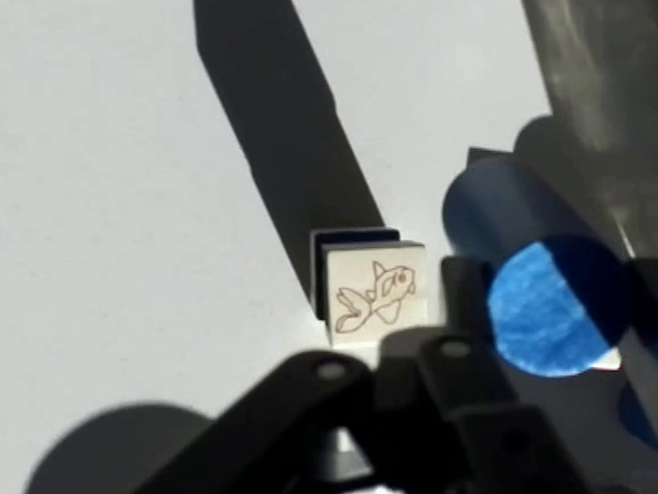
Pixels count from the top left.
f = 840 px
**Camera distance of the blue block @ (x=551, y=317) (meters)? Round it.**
About 0.16 meters from the camera.

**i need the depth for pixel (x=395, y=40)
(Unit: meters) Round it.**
0.31 meters, roughly.

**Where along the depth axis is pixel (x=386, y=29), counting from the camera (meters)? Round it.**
That's 0.31 meters.

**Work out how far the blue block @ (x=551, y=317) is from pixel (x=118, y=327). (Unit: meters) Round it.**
Close to 0.19 meters.

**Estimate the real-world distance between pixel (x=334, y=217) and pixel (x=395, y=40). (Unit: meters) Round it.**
Straight line: 0.07 meters.

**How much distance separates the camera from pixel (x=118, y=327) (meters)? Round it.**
I'd say 0.31 meters.

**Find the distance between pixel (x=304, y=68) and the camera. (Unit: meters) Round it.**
Roughly 0.31 meters.

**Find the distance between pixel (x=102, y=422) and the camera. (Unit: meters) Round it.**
Maybe 0.31 meters.

